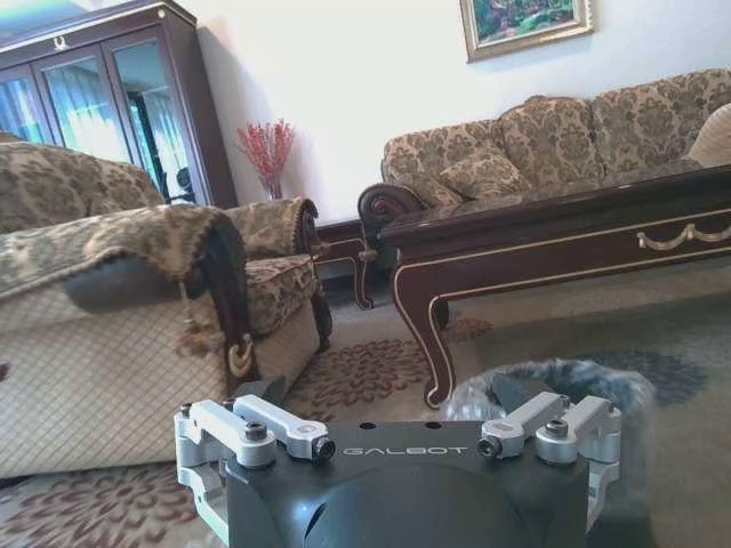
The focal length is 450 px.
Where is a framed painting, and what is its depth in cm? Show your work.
Location: (500, 27)
Opposite edges: (464, 30), (592, 22)
Size in pixels = sqrt((592 - 464)^2 + (30 - 22)^2) = 128 px
True size: about 79.2 cm
Depth = focal length * true size / size in pixels = 450 * 79.2 / 128 = 278.4 cm
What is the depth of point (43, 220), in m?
1.302
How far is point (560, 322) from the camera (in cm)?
172.7
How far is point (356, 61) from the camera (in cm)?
306.4
